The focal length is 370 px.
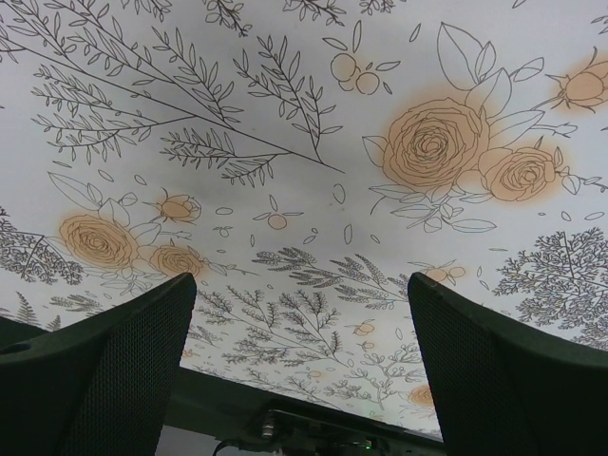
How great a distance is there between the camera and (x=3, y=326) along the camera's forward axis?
257 millimetres

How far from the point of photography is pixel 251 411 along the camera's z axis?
332 millimetres

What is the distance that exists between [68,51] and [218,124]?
0.057m

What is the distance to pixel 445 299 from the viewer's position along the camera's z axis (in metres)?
0.111

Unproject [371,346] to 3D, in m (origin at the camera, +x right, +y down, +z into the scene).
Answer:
(0.045, 0.076, 0.248)

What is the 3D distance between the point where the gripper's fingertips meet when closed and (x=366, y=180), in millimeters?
51

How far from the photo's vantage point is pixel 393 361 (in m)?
0.259

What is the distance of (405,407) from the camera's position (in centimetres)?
30.6

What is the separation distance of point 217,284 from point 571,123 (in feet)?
0.597

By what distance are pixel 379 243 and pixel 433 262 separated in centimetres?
3.2

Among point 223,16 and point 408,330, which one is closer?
point 223,16

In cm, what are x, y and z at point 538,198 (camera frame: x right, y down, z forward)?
(10.2, -1.5, 16.2)

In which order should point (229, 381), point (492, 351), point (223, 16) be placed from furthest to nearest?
point (229, 381) → point (223, 16) → point (492, 351)

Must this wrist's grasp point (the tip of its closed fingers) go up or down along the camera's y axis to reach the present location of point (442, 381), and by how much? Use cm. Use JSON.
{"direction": "down", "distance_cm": 2.6}

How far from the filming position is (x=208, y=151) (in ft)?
0.511

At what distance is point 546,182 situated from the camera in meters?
0.156

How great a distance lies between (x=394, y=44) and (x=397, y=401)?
26.9 centimetres

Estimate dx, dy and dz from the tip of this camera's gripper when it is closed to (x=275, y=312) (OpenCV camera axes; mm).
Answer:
(-16, 30, 78)

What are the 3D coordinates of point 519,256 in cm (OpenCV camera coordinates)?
(10.8, 1.2, 18.6)

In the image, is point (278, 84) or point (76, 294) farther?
point (76, 294)

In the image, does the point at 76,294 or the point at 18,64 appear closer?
the point at 18,64

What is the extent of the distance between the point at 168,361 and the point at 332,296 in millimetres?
113

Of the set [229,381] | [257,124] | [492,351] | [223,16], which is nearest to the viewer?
[492,351]

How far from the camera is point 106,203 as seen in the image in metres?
0.178

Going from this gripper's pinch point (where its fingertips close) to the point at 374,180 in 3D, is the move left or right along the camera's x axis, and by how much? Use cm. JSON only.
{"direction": "right", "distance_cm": 3.2}

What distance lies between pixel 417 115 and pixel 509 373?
98mm

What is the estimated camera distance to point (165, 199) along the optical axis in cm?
17.4
